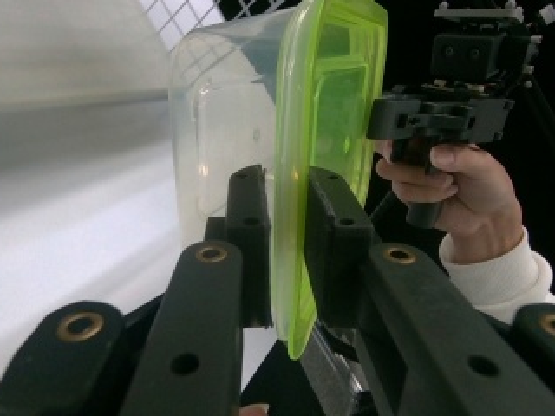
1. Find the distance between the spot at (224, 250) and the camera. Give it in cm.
7.7 cm
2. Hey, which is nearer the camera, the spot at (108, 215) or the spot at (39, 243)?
The spot at (39, 243)
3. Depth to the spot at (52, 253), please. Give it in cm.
23.7 cm
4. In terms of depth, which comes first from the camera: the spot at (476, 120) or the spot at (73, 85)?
The spot at (476, 120)
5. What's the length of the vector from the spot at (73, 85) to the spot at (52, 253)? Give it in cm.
13.7 cm
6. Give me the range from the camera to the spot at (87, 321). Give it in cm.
5.9 cm
